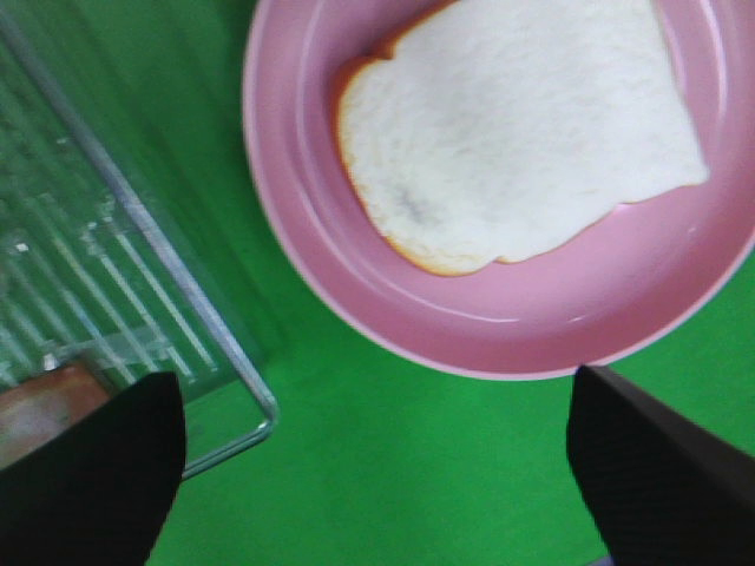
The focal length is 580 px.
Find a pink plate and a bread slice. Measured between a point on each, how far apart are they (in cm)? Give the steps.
Pink plate: pixel (604, 295), depth ≈ 26.0 cm
Bread slice: pixel (499, 123), depth ≈ 21.5 cm
Gap across the image ≈ 8.7 cm
Depth gap = 26.0 - 21.5 = 4.5 cm
Distance = sqrt(gap across the image^2 + depth gap^2) = sqrt(8.7^2 + 4.5^2) = 9.8 cm
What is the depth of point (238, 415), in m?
0.27
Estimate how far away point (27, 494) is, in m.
0.07
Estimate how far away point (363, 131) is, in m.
0.21
